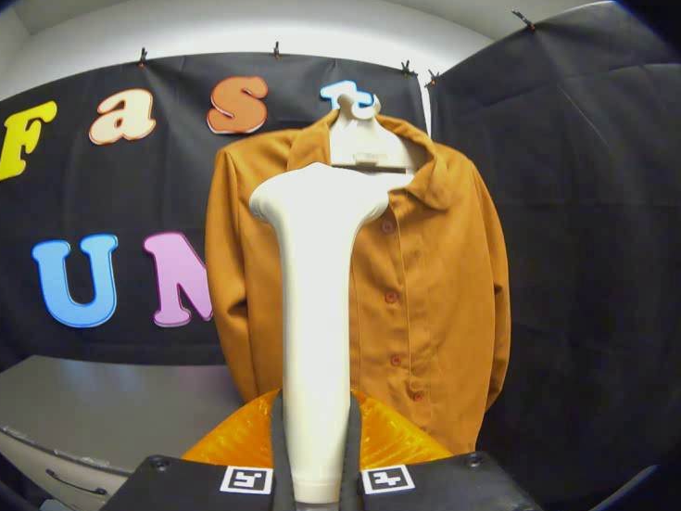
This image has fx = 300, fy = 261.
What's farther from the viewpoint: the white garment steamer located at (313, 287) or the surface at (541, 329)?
surface at (541, 329)

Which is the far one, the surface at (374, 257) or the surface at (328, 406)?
surface at (374, 257)

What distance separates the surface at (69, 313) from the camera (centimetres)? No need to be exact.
62

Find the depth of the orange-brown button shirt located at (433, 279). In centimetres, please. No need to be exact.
41

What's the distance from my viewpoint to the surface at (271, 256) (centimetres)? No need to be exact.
36

